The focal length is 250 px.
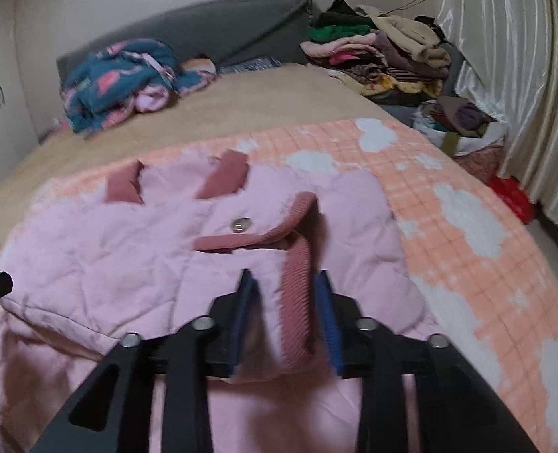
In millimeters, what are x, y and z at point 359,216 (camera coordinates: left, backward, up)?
(-71, -207, 8)

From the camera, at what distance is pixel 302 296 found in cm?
11.9

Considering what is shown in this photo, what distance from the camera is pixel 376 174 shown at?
1.184 feet

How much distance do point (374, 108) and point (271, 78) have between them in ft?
2.10

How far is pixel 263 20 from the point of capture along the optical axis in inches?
50.26

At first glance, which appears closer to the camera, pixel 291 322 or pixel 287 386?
pixel 291 322

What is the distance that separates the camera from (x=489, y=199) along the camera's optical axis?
11.10 inches

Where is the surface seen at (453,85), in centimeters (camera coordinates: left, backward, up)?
(-110.4, -106.0, 88.3)

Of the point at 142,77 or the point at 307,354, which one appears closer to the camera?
the point at 307,354

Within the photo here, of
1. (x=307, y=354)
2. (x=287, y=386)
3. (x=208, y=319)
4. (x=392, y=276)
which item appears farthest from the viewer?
(x=392, y=276)

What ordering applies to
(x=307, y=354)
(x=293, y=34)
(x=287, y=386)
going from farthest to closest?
1. (x=293, y=34)
2. (x=287, y=386)
3. (x=307, y=354)

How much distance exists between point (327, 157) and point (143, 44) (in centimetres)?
128.4

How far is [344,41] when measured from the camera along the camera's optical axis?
1063mm

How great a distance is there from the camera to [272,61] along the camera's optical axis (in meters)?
1.40

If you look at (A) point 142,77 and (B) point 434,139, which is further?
(B) point 434,139

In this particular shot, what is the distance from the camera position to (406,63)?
1.06 metres

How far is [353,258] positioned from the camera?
179 mm

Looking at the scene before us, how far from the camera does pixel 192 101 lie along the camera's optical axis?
33.49 inches

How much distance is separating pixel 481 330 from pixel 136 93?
119.5 cm

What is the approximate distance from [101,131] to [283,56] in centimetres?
132.1

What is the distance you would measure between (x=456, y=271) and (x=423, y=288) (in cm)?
5.2

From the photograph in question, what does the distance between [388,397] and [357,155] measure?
0.42m

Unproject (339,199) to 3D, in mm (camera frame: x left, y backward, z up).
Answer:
(-57, -225, 25)
